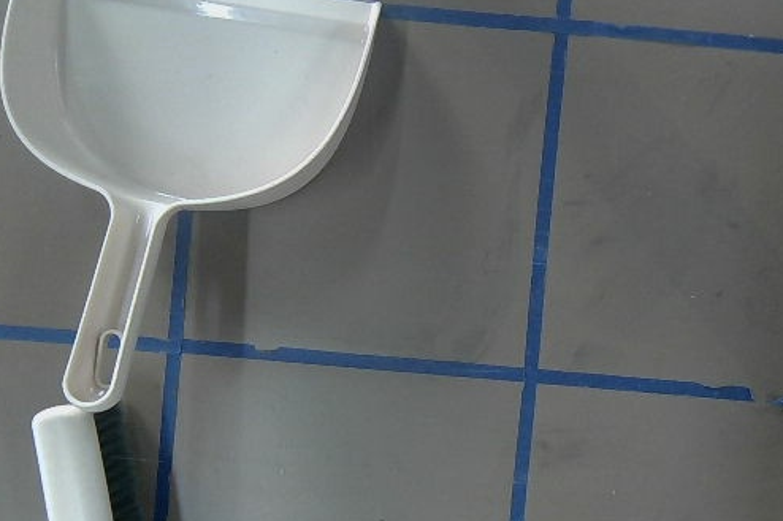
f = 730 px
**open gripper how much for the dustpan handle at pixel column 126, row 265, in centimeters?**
4 centimeters

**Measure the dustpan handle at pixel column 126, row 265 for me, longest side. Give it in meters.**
0.13 meters

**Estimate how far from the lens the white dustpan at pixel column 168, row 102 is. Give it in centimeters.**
50 centimeters

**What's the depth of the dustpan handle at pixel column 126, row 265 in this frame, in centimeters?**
45 centimeters

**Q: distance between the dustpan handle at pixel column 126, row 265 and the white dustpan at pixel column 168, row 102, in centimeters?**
13 centimeters

